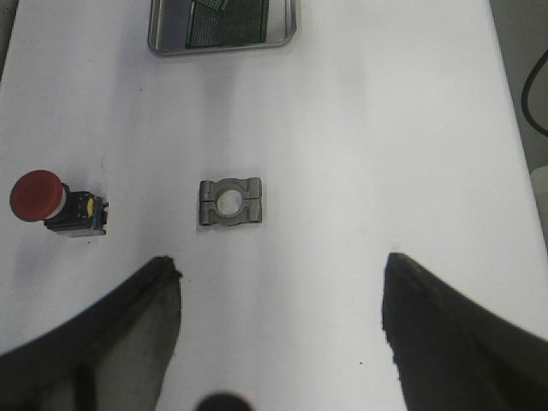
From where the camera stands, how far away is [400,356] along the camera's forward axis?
104 mm

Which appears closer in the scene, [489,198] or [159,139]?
[489,198]

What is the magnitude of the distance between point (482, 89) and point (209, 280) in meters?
0.284

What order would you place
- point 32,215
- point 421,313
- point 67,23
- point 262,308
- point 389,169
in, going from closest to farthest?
1. point 421,313
2. point 32,215
3. point 262,308
4. point 389,169
5. point 67,23

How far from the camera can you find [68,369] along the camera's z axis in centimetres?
6.5

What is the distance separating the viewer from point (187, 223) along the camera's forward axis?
0.361 metres

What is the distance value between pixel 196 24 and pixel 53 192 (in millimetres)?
222

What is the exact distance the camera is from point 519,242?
0.322m

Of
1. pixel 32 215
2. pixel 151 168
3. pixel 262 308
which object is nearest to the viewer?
pixel 32 215

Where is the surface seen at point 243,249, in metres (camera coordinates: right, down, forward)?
(-0.026, 0.052, 0.348)

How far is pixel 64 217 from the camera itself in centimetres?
32.8

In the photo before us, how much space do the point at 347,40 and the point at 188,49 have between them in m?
0.153

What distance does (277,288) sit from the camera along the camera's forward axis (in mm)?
334

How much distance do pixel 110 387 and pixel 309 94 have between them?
0.337 meters

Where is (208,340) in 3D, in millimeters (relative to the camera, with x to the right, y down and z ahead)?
(-52, 120, 328)

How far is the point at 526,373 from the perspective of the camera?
0.201 ft

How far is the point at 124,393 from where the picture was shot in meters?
0.085

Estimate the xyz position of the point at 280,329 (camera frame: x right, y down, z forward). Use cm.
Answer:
(0.4, 11.0, 32.4)

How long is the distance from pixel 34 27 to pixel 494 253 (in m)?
0.495

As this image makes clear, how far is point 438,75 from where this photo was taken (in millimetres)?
376

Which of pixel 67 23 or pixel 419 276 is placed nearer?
pixel 419 276

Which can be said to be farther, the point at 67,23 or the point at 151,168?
the point at 67,23

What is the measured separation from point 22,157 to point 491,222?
418 mm
